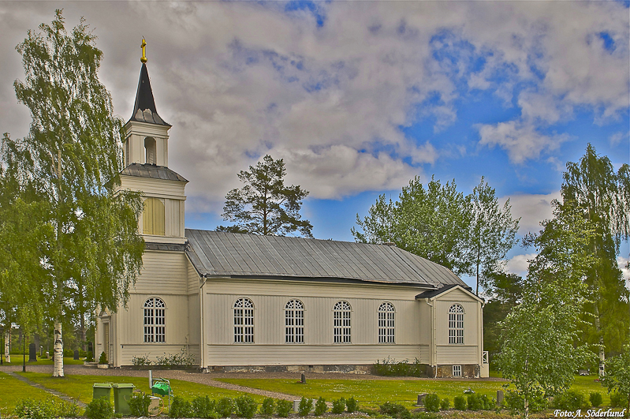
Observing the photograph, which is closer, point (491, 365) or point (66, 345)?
point (491, 365)

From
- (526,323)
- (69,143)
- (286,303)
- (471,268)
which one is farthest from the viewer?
(471,268)

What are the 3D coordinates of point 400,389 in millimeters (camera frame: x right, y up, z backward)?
(3258, -6815, -24047)

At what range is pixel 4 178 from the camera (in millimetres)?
23469

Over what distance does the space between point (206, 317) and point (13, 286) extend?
923cm

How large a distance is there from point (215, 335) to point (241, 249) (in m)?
5.18

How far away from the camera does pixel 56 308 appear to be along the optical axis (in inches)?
882

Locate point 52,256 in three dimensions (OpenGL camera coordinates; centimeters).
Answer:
(-934, -168, -2256)

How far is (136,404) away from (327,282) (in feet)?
56.5

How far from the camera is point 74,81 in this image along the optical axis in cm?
2511

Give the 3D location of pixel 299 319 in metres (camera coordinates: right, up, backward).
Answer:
(-0.77, -5.33, -30.84)

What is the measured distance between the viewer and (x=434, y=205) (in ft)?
159

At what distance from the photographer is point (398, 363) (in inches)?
1282

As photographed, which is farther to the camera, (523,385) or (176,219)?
(176,219)

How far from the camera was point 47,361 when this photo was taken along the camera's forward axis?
36156 millimetres

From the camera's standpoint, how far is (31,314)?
837 inches

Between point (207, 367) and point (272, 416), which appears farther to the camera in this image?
point (207, 367)

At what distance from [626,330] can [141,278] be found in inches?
975

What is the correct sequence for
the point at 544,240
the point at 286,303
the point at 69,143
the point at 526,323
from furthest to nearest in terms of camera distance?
the point at 544,240 → the point at 286,303 → the point at 69,143 → the point at 526,323

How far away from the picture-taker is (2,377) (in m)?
23.8

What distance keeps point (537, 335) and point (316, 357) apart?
17602mm

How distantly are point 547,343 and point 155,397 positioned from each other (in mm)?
9535

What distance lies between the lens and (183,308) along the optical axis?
98.0 feet
